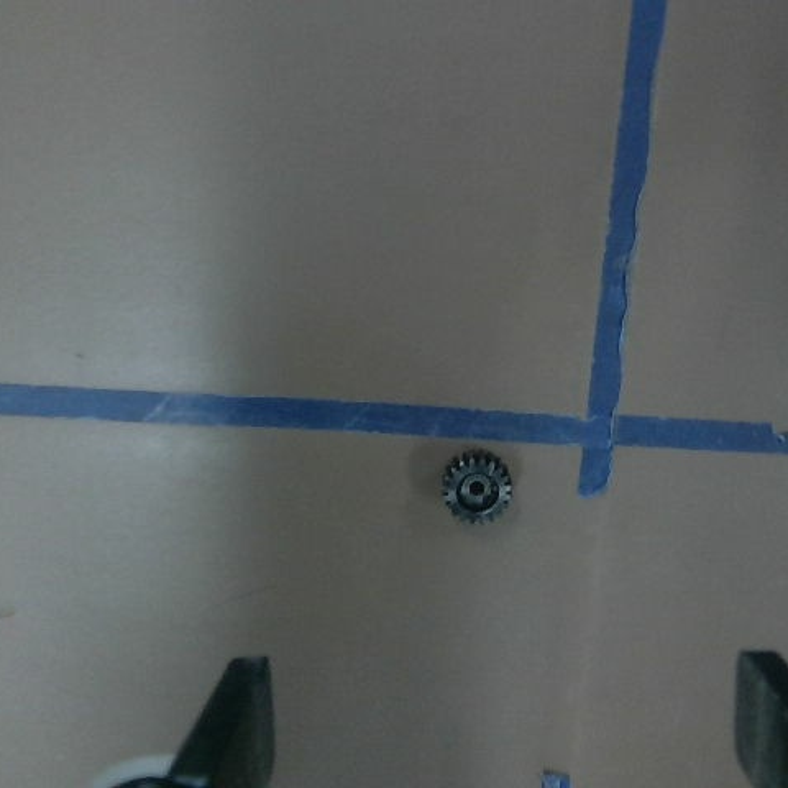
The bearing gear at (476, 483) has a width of 0.8 inches.
